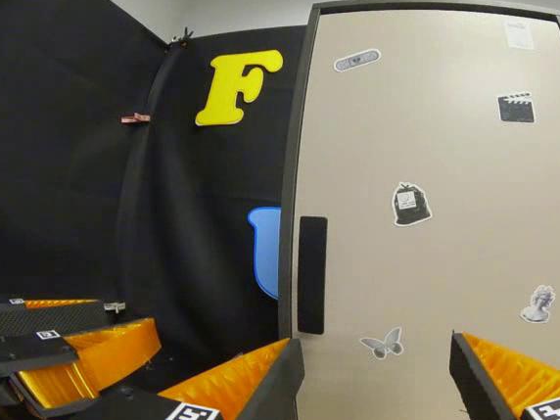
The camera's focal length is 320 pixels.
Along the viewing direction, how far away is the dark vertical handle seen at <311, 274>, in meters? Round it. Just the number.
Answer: 0.36
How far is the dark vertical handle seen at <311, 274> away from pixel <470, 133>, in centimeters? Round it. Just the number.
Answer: 27
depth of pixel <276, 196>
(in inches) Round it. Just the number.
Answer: 37
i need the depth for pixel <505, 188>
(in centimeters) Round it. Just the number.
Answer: 28
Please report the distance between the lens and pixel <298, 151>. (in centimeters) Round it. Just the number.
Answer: 39
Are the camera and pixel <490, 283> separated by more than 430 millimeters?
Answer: No
